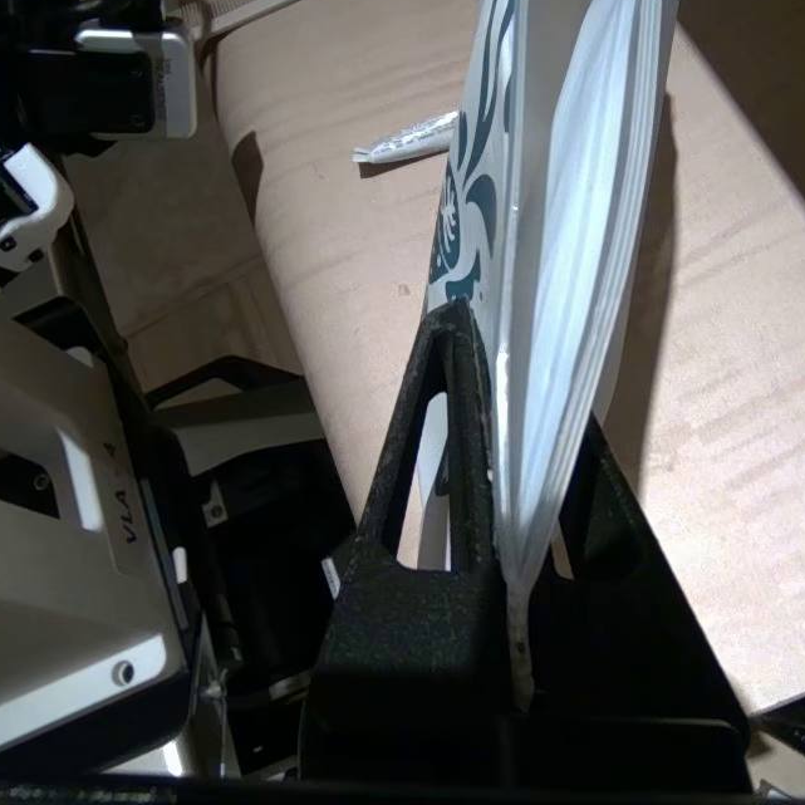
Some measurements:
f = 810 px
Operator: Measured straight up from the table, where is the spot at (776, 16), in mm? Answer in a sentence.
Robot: Its height is 0 mm.
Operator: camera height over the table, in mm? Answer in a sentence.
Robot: It's 297 mm up.
